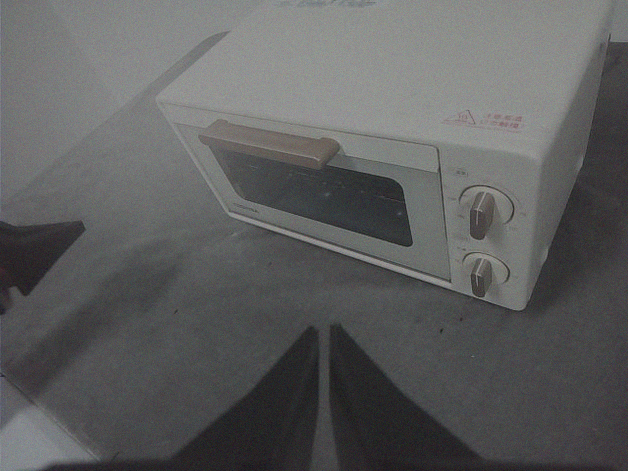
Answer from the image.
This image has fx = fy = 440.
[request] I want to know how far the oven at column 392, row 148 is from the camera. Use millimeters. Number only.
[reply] 314
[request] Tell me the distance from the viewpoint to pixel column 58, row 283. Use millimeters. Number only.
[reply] 608
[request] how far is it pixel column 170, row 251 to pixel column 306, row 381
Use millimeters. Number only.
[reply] 537
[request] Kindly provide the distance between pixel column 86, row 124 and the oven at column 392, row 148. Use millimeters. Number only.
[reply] 1478
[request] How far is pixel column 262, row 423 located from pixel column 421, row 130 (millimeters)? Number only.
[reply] 255
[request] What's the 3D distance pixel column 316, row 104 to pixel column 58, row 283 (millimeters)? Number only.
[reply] 470
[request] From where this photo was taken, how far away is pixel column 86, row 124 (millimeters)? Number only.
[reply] 1491
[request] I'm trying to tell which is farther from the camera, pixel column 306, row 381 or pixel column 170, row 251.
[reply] pixel column 170, row 251
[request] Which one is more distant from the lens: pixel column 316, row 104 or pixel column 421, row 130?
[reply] pixel column 316, row 104
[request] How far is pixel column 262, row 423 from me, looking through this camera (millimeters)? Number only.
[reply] 75
